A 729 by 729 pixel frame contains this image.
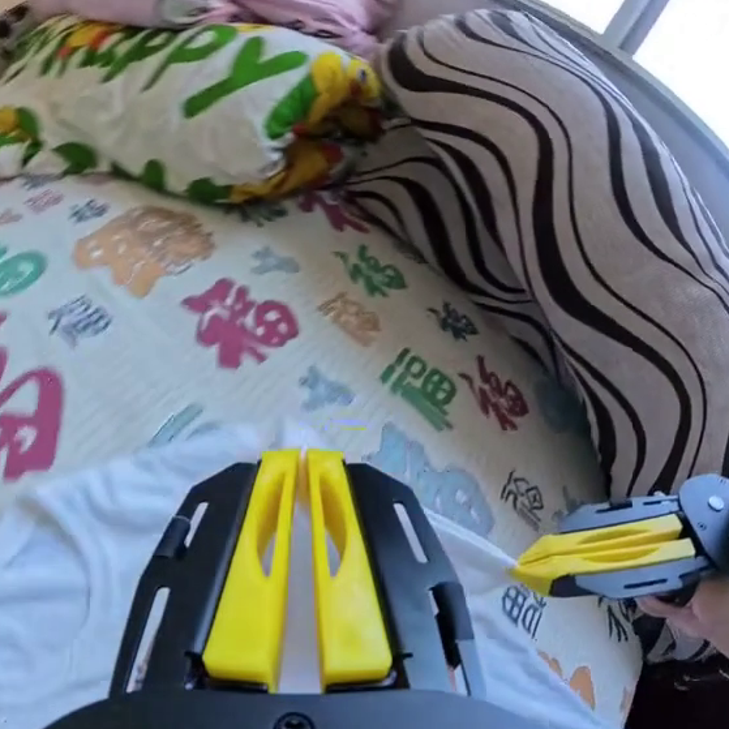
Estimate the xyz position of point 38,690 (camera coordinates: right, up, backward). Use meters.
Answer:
(-0.255, -0.248, -0.129)

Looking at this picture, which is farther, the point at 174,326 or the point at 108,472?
the point at 174,326

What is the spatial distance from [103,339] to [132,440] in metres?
0.141

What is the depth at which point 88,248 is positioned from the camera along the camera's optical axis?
1.423 ft

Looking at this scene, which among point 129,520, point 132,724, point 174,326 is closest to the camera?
point 132,724

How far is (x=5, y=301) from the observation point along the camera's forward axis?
327 mm

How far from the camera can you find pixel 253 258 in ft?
1.767

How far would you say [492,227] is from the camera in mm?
514

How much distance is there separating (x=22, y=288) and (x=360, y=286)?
502 mm

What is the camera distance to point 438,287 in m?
0.699

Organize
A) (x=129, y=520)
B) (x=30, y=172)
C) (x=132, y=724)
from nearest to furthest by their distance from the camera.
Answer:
(x=132, y=724), (x=129, y=520), (x=30, y=172)

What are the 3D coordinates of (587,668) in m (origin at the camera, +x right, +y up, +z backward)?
(0.344, -0.396, -0.349)

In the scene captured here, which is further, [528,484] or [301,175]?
[301,175]

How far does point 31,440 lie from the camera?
0.837 feet

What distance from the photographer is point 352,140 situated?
76.7cm

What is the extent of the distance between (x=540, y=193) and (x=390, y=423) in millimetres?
351

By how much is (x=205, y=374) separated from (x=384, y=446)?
0.223 metres

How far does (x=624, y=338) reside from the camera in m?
0.407

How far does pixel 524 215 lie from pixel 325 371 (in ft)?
1.086

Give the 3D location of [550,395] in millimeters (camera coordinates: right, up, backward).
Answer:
(358, -46, -662)

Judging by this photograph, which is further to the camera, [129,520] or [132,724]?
[129,520]

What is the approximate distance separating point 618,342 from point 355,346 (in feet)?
1.141

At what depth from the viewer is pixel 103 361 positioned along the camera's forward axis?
34.1 centimetres
